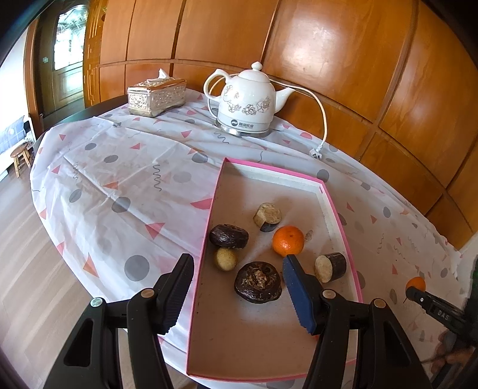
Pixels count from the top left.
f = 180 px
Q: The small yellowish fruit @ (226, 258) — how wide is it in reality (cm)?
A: 2.3
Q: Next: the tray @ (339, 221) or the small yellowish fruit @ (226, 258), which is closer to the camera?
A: small yellowish fruit
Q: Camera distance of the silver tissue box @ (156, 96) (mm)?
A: 415
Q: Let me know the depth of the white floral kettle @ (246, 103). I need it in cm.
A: 38.1
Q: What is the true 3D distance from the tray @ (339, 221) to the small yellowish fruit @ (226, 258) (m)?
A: 0.180
